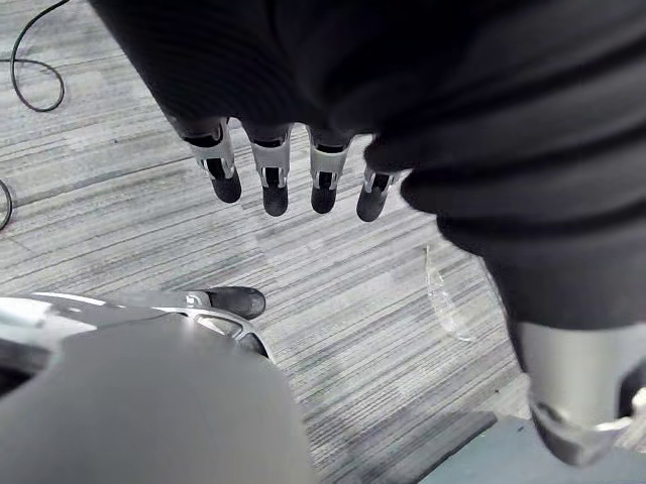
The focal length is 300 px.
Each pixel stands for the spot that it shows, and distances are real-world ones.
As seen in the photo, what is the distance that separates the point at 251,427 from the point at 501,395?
769 mm

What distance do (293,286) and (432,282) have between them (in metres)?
0.32

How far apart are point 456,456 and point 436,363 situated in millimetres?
172

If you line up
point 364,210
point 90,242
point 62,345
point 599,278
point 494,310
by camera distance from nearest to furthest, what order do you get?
point 599,278, point 62,345, point 364,210, point 90,242, point 494,310

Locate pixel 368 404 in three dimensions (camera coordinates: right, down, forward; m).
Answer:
(0.075, 0.312, 0.622)

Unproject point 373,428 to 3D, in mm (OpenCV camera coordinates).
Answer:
(85, 357, 618)

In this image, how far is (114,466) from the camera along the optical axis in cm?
10.7

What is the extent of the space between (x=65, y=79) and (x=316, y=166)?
70.0 cm

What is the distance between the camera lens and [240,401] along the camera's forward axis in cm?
11.3

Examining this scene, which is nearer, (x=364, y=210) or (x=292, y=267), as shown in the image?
(x=364, y=210)

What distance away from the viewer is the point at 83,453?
0.11 metres

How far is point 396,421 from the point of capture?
24.87 inches

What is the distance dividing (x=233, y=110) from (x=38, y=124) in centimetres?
69.7

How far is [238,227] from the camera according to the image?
23.88 inches

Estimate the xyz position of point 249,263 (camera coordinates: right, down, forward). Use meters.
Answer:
(-0.162, 0.024, 0.602)

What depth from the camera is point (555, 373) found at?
0.290ft

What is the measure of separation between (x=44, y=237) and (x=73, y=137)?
187 millimetres

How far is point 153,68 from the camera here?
0.08m

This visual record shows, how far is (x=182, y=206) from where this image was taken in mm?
584

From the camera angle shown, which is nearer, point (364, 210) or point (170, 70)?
point (170, 70)

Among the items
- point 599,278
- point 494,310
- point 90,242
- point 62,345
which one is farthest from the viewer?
point 494,310

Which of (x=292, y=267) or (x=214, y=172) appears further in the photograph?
(x=292, y=267)

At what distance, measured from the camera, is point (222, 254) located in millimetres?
591
